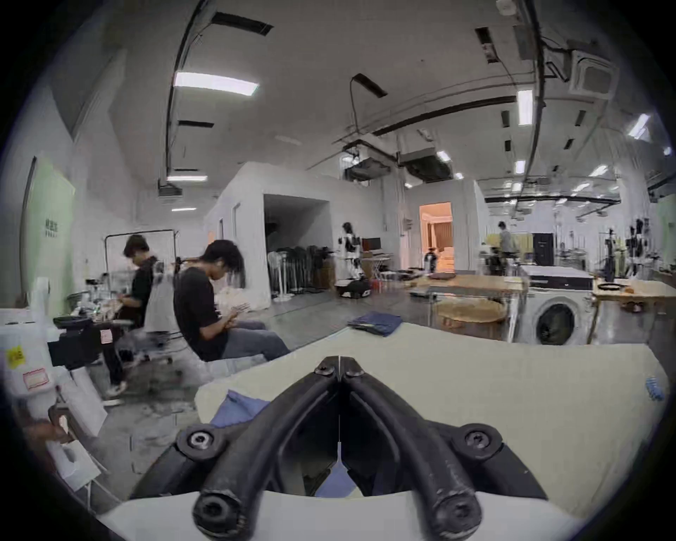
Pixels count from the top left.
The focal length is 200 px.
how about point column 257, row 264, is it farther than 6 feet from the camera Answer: Yes.
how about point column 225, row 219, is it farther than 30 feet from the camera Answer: No.
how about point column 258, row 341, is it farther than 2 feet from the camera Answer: Yes.
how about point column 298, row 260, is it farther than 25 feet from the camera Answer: No.
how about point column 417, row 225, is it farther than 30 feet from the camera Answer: No.
